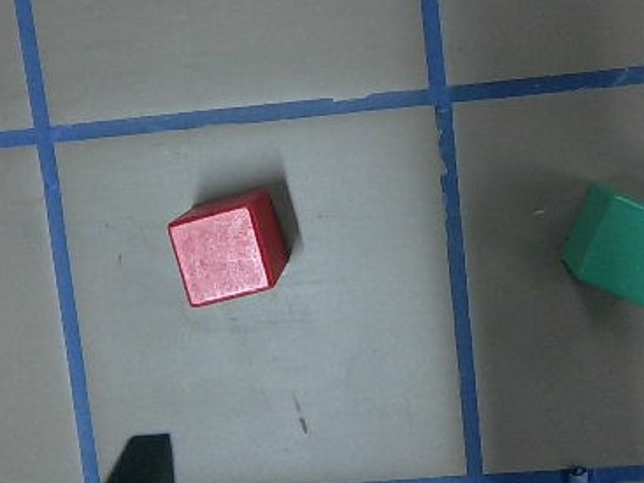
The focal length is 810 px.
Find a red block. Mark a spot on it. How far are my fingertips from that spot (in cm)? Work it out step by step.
Where the fingertips would meet: pixel (415, 448), depth ≈ 16.0 cm
Red block: pixel (232, 253), depth ≈ 44.2 cm
Forward = object depth - fingertip depth = 44.2 - 16.0 = 28.2 cm
Right of the fingertips ≈ -7.7 cm
Down from the fingertips ≈ -0.4 cm
Straight-line distance = √(forward² + right² + down²) = √(28.2² + (-7.7)² + (-0.4)²) = 29.2 cm
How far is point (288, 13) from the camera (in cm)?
47.4
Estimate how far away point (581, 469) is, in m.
0.492
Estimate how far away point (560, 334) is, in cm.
48.6
